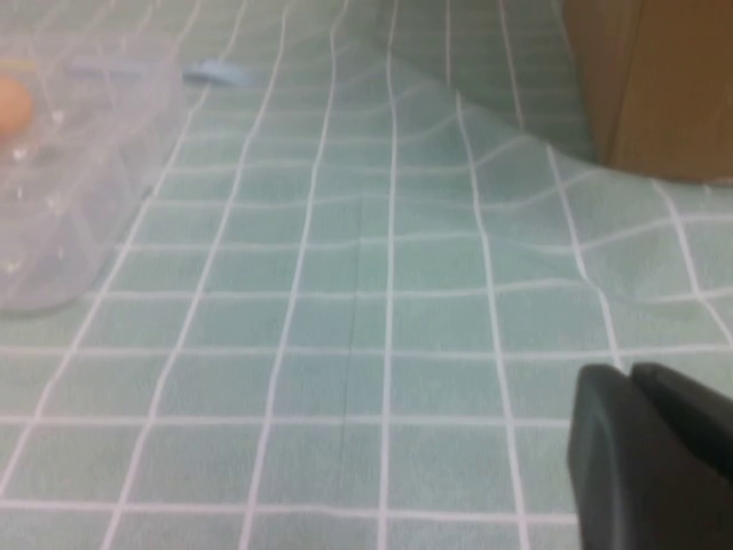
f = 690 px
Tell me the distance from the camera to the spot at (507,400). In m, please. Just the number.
0.276

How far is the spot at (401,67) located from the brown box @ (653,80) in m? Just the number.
0.194

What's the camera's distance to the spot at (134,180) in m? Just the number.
0.401

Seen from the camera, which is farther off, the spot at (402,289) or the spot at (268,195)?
spot at (268,195)

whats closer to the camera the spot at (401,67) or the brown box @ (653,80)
brown box @ (653,80)

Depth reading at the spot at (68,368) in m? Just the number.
0.306

